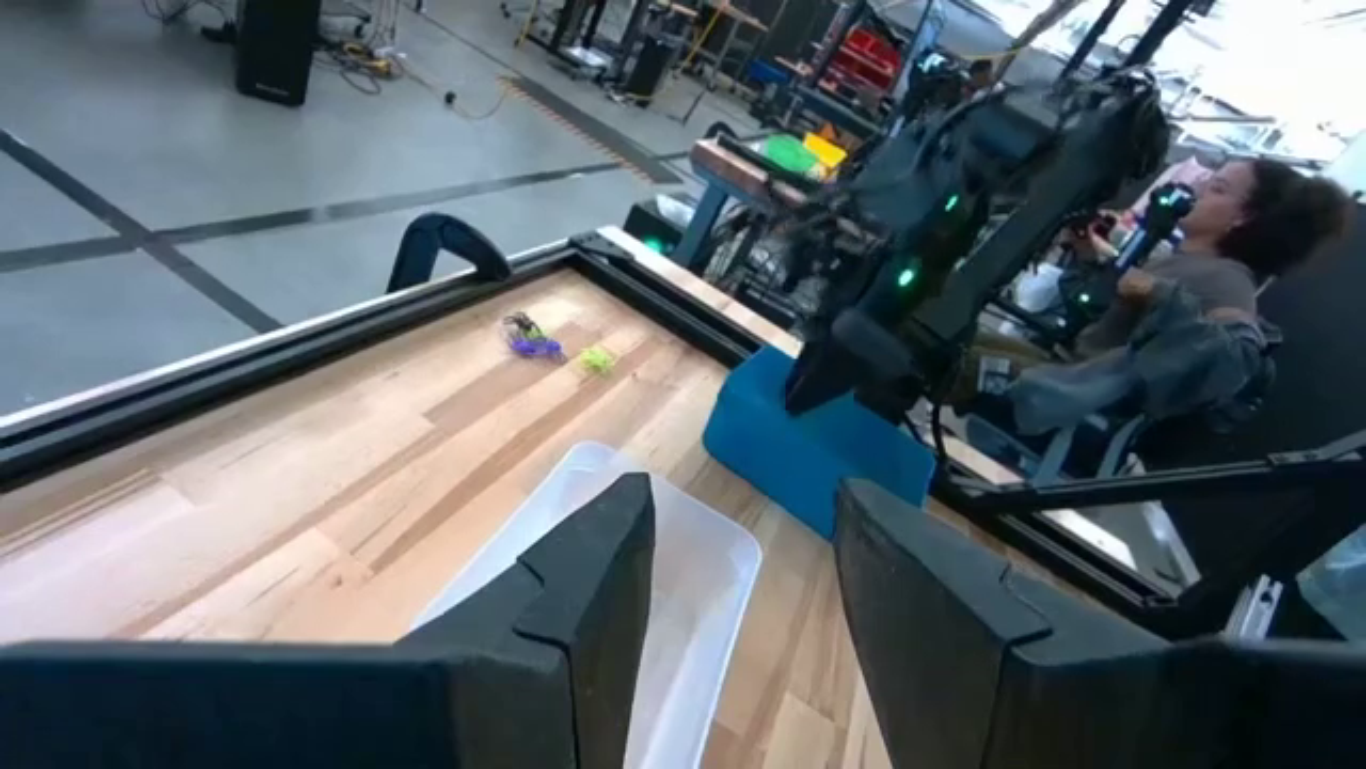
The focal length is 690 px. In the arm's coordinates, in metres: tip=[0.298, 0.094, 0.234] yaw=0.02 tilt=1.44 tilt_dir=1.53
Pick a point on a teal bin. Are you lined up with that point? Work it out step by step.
Teal bin: at (790, 451)
Where the gripper would land if it went straight down: below the picture
Error right in the picture ≈ 0.162 m
Error up in the picture ≈ 0.370 m
Picture right, in the arm's axes = (cos(yaw), sin(yaw)) = (cos(0.02), sin(0.02)) = (1.000, 0.020)
Picture up, in the arm's axes = (-sin(yaw), cos(yaw)) = (-0.020, 1.000)
Move = error right × picture right + error up × picture up = 0.162 × (1.000, 0.020) + 0.370 × (-0.020, 1.000) = (0.155, 0.373) m
New position = tip + move = (0.298, 0.094) + (0.155, 0.373) = (0.453, 0.467) m
Distance to move = √(0.155² + 0.373²) = 0.404 m
Lined up (within 0.02 m)? 0.404 ≥ 0.02, so no
